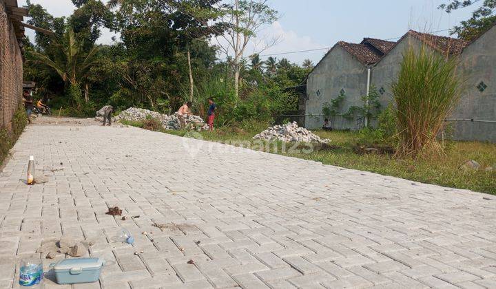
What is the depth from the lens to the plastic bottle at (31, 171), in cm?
543.4
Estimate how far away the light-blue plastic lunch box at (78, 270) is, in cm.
250.4
